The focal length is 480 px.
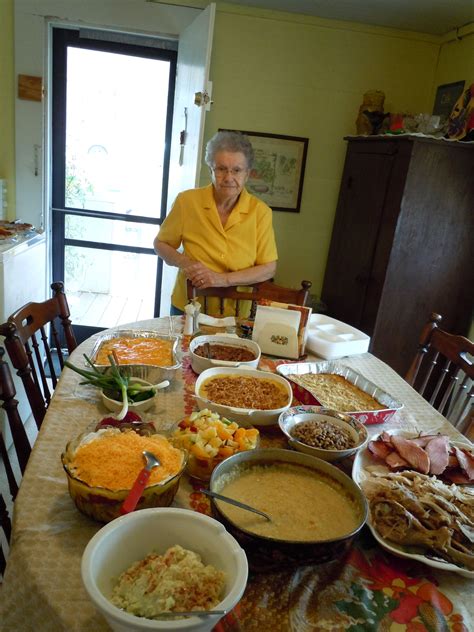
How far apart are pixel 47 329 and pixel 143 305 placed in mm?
882

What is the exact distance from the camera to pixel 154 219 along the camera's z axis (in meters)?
3.73

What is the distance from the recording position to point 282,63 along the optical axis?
10.2 feet

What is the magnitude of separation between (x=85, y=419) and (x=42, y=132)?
8.59 feet

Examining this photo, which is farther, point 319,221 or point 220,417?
point 319,221

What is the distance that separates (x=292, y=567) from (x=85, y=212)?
3.35 m

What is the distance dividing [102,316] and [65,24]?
2.10 meters

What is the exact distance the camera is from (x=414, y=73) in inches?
126

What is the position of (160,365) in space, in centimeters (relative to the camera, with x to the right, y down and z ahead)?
(-23, 15, 147)

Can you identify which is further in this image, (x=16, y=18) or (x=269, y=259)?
(x=16, y=18)

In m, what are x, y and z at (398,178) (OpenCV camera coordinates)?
(0.88, -0.75, 2.62)

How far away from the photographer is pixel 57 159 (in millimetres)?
3529

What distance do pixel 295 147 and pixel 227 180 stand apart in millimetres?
1225

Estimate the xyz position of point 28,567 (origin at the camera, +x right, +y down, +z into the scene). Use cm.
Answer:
(-33, 40, 77)

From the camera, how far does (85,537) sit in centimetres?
83

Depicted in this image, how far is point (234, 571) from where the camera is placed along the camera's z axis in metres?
0.67

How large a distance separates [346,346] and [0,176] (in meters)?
2.67

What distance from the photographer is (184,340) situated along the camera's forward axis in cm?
181

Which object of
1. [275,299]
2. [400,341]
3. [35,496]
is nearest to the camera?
[35,496]

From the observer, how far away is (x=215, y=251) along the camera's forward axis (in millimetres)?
2303

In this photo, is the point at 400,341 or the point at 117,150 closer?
the point at 400,341

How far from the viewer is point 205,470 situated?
985mm

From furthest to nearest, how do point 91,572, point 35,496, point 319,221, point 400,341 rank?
point 319,221 → point 400,341 → point 35,496 → point 91,572
